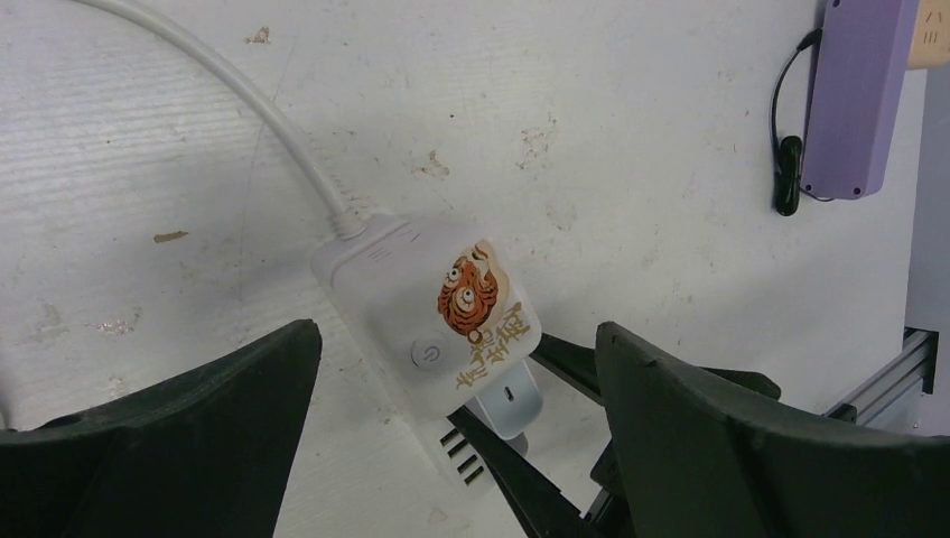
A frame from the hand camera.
distance from camera to the purple power strip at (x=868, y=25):
36.6 centimetres
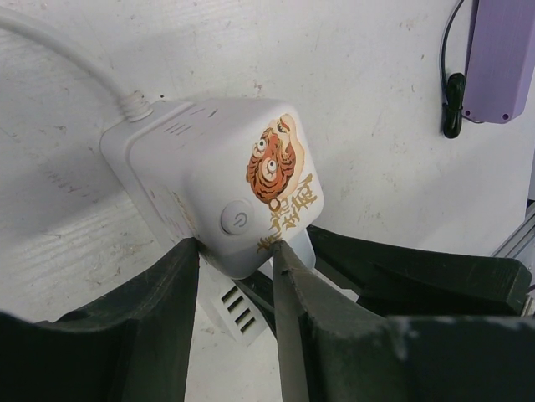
distance from camera to the purple power strip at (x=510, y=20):
33.7 centimetres
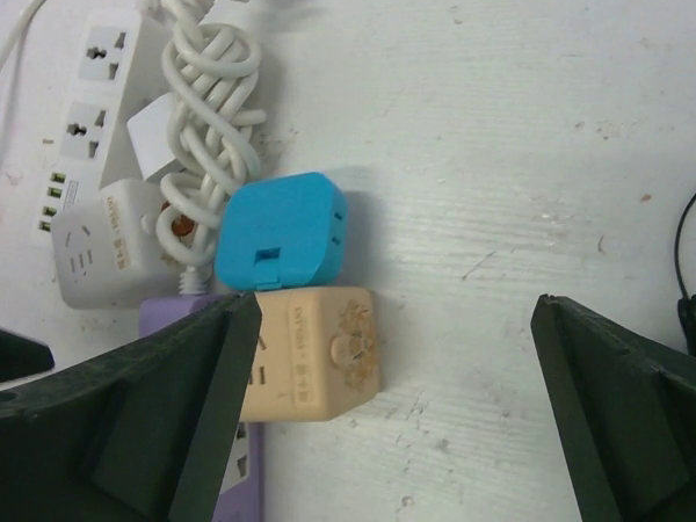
distance from camera to the beige cube plug adapter at (x=314, y=370):
20.8 centimetres
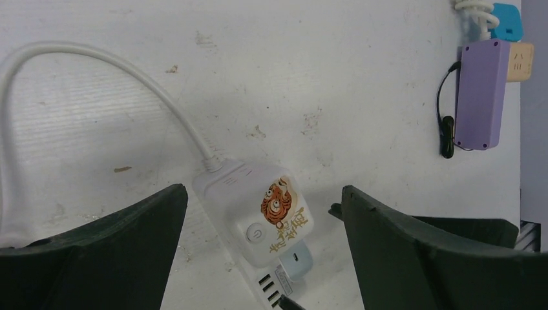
distance from camera to the purple power strip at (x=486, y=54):
40.1 centimetres
